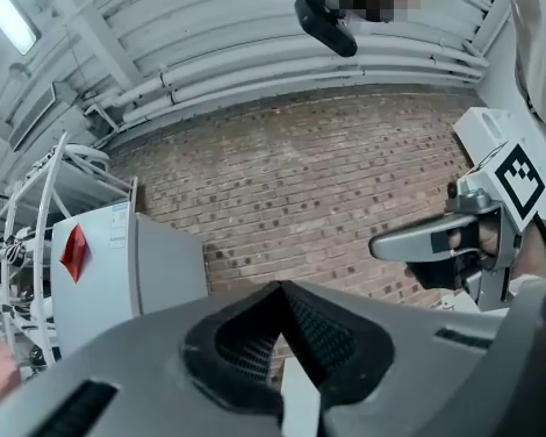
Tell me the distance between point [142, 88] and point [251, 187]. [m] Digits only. 1.097
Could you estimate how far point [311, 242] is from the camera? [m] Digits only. 0.997
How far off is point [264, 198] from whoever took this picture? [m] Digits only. 1.079
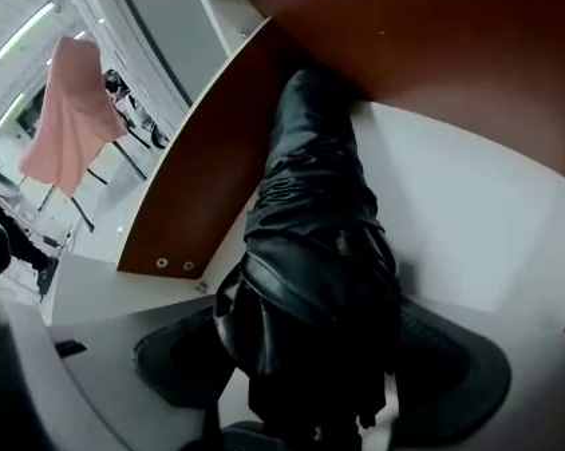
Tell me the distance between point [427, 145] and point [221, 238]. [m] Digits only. 0.230
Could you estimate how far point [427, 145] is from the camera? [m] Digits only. 0.123
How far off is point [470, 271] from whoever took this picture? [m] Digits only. 0.091
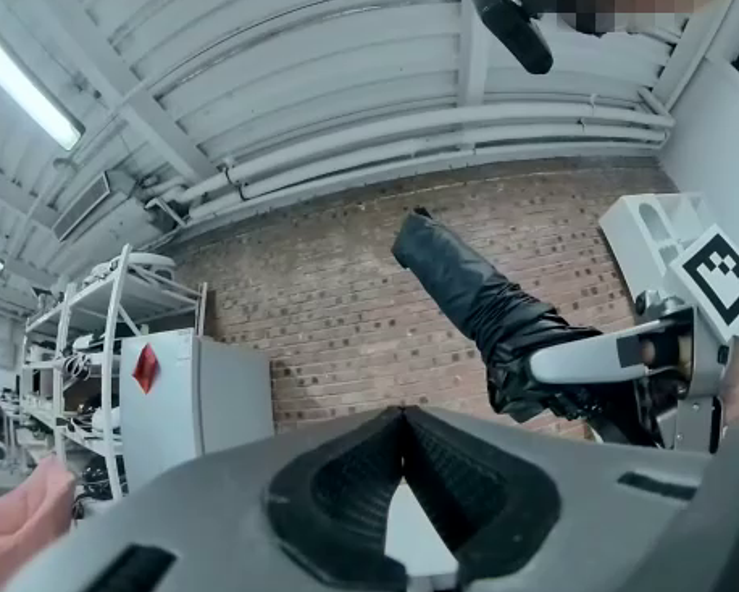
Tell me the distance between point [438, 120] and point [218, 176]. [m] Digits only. 1.381
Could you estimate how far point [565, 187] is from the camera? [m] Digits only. 1.352
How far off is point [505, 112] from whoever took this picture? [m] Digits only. 1.099
